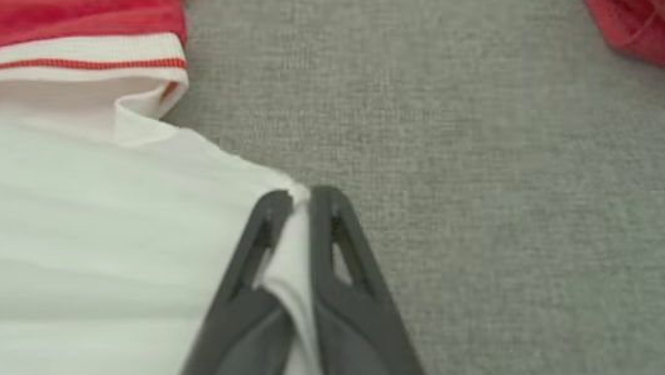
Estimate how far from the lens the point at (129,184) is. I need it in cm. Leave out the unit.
14.3

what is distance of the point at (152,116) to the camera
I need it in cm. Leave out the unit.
16.5

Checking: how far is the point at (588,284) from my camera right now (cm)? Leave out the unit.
15.2

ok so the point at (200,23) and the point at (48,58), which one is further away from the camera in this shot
point at (200,23)

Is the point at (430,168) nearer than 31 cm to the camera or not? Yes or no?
yes

